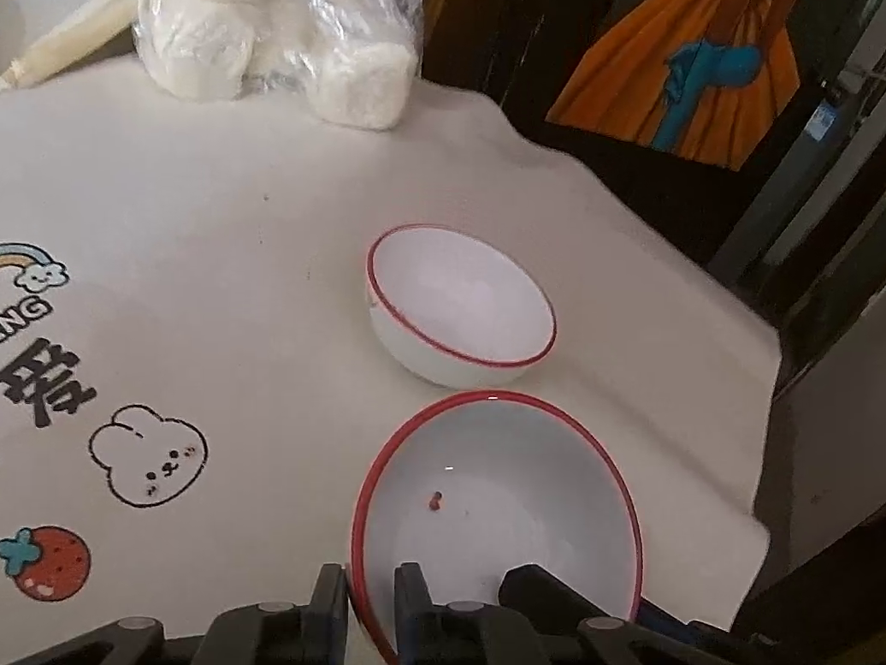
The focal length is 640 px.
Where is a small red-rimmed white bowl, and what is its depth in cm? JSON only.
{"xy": [457, 309], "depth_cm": 30.4}
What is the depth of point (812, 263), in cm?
192.3
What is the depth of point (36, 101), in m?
0.315
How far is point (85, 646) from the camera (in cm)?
8.4
